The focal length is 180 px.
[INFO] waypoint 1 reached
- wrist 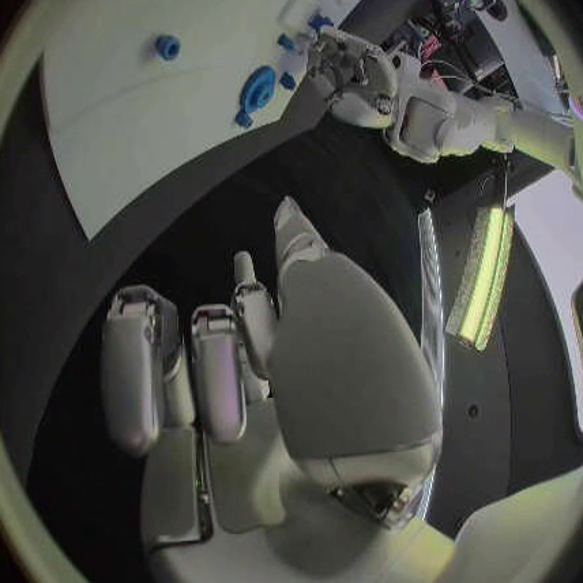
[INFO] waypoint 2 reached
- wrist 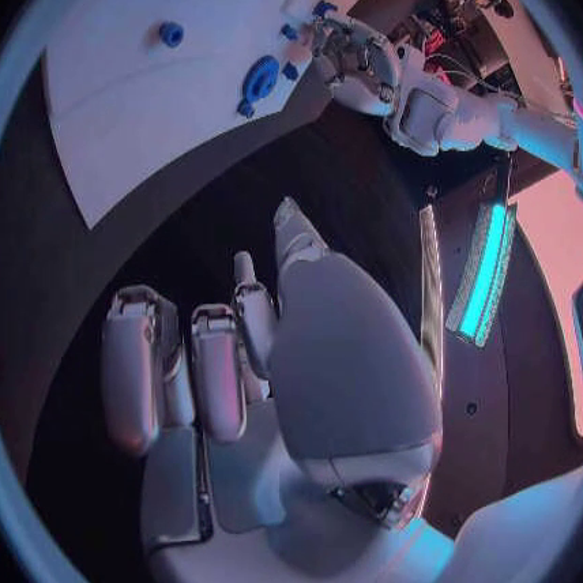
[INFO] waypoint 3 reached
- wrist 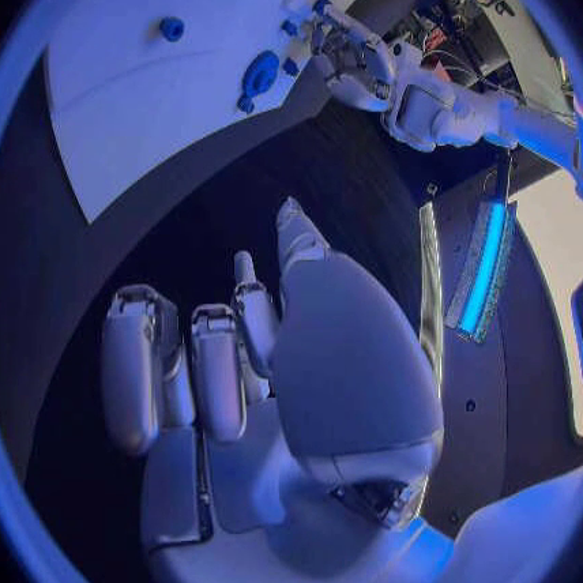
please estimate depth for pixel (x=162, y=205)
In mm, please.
257 millimeters
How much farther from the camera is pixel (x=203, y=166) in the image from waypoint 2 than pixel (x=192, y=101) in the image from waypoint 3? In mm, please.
143 millimeters
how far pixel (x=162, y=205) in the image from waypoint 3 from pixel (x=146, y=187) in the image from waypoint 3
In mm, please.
73 millimeters
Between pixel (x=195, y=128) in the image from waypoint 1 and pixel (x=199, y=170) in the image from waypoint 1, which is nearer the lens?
pixel (x=195, y=128) in the image from waypoint 1
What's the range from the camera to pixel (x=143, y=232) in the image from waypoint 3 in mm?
250 millimeters
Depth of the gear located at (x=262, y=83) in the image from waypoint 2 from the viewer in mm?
188 millimeters
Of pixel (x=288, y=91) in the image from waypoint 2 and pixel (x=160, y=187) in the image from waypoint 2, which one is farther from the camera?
pixel (x=288, y=91) in the image from waypoint 2
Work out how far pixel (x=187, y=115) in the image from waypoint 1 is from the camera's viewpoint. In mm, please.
144 millimeters
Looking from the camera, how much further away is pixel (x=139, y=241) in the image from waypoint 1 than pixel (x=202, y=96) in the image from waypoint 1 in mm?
92 millimeters
